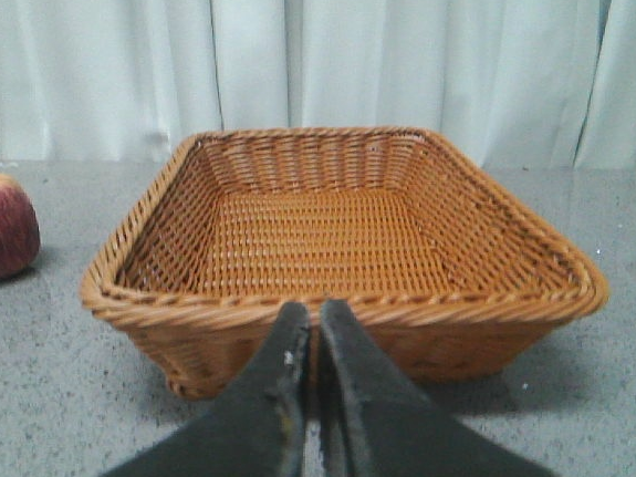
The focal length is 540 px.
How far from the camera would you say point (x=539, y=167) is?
26.2 inches

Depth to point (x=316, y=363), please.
4.2 inches

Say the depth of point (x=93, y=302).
9.0 inches

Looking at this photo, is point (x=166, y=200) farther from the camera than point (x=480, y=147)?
no

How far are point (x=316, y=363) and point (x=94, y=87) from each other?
24.5 inches

